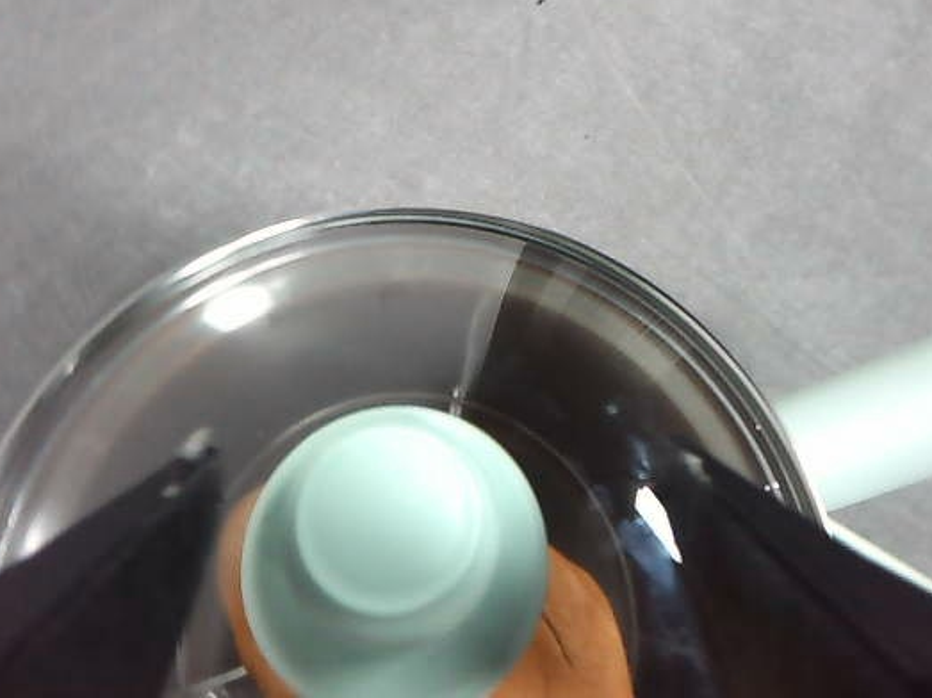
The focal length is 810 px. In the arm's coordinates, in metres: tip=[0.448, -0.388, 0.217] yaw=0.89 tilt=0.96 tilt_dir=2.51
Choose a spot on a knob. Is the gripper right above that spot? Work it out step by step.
Knob: pixel (391, 547)
Spot straight below the gripper: (447, 465)
Gap right in the image: about -0.007 m
Gap up in the image: about -0.015 m
Image right, in the arm's axes = (cos(yaw), sin(yaw)) = (cos(0.89), sin(0.89)) = (0.629, 0.777)
Image up, in the arm's axes = (-sin(yaw), cos(yaw)) = (-0.777, 0.629)
Move = gap right * image right + gap up * image up = -0.007 * (0.629, 0.777) + (-0.015) * (-0.777, 0.629) = (0.007, -0.015) m
Goal = tip + move = (0.448, -0.388) + (0.007, -0.015) = (0.455, -0.403) m
Distance to move = sqrt(0.007^2 + (-0.015)^2) = 0.017 m
Lined up (within 0.02 m)? 0.017 < 0.02, so yes
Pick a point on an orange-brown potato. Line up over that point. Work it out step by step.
Orange-brown potato: pixel (576, 640)
Spot straight below the gripper: (447, 465)
Gap right in the image: about 0.020 m
Gap up in the image: about -0.017 m
Image right, in the arm's axes = (cos(yaw), sin(yaw)) = (cos(0.89), sin(0.89)) = (0.629, 0.777)
Image up, in the arm's axes = (-sin(yaw), cos(yaw)) = (-0.777, 0.629)
Move = gap right * image right + gap up * image up = 0.020 * (0.629, 0.777) + (-0.017) * (-0.777, 0.629) = (0.026, 0.005) m
Goal = tip + move = (0.448, -0.388) + (0.026, 0.005) = (0.474, -0.383) m
Distance to move = sqrt(0.026^2 + 0.005^2) = 0.026 m
Lined up to begin with (within 0.02 m)? 0.026 >= 0.02, so no
